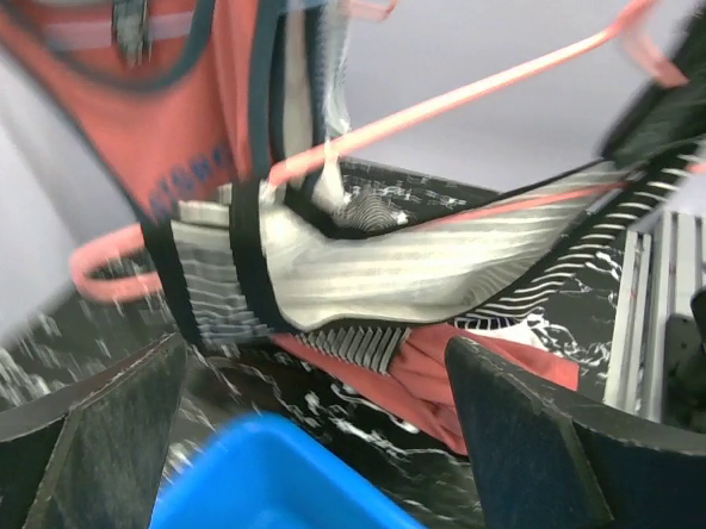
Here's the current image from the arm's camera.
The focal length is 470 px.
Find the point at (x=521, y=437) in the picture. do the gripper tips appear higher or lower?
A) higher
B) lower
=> A) higher
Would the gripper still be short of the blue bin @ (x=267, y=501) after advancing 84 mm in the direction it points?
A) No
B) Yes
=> A) No
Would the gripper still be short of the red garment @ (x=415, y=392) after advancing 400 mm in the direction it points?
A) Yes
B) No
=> B) No
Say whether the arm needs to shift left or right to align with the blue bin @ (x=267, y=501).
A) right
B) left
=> B) left
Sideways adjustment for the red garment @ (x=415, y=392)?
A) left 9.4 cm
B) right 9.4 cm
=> B) right 9.4 cm
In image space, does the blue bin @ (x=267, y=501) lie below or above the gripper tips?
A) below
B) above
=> A) below
